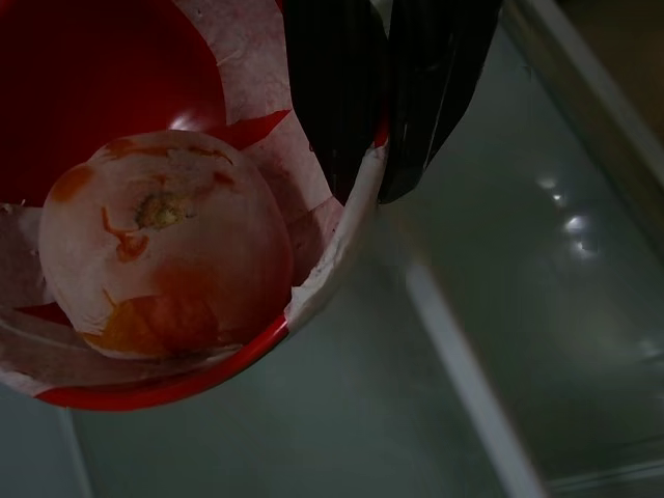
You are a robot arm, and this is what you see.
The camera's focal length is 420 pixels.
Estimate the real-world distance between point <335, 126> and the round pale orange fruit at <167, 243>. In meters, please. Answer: 0.052
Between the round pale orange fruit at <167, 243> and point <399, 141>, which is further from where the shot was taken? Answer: round pale orange fruit at <167, 243>
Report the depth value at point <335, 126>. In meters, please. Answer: 0.071
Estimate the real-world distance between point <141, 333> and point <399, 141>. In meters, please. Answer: 0.073
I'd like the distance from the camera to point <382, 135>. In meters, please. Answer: 0.074
